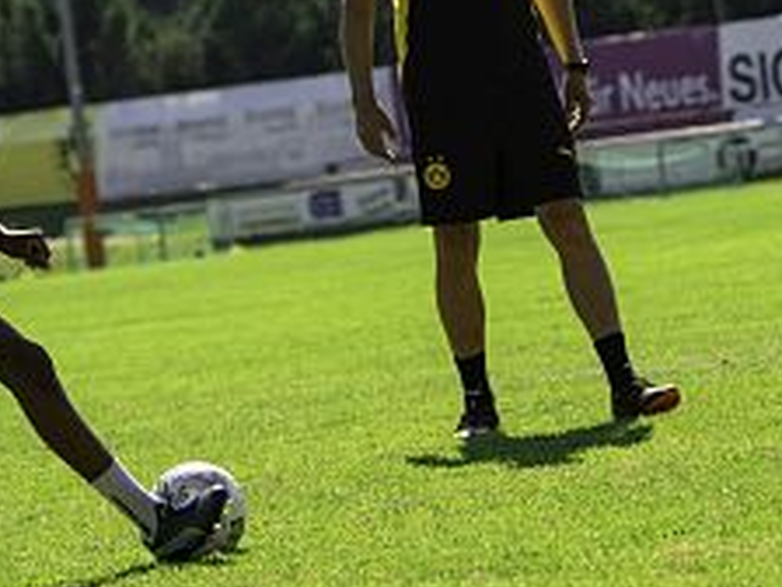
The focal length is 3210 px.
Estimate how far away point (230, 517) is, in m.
8.52
